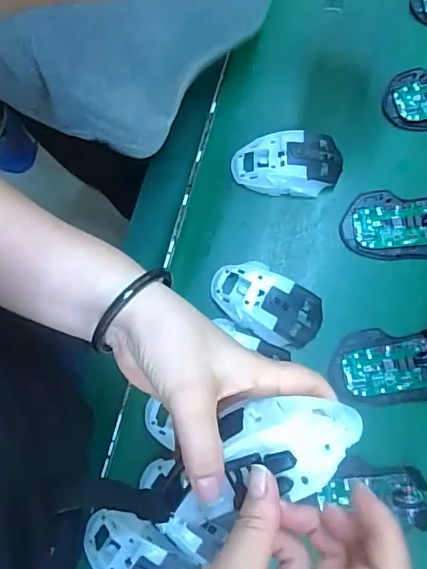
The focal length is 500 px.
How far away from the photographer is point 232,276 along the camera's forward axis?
1.692 ft

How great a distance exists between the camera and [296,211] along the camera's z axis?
1.766 ft

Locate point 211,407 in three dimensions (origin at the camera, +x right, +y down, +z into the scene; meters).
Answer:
(-0.001, 0.061, 0.254)

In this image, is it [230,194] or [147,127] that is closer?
[147,127]

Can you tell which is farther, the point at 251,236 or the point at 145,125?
the point at 251,236

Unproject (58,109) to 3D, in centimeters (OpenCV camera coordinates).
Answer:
(-14.3, -16.2, 45.3)

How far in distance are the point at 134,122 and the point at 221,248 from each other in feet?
0.523

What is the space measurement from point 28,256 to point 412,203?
0.405m

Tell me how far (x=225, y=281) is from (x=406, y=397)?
21.4 centimetres

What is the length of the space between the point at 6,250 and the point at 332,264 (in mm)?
343

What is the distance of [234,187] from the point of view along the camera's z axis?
545 millimetres

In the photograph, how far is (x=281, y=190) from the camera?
537 mm

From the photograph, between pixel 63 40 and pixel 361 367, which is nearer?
pixel 63 40

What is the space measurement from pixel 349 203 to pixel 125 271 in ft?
1.076

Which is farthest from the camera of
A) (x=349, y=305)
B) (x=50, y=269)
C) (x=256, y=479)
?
(x=349, y=305)

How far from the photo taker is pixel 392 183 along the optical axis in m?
0.534

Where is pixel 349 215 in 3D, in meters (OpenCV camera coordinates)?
(0.147, -0.075, 0.530)

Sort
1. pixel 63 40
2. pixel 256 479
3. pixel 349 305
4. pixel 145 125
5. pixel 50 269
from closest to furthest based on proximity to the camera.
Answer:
pixel 256 479, pixel 50 269, pixel 63 40, pixel 145 125, pixel 349 305

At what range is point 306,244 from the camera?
53.3 cm

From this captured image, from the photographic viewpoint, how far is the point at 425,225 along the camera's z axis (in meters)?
0.518

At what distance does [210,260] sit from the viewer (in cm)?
53.3

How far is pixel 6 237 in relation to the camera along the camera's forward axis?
28.8 centimetres
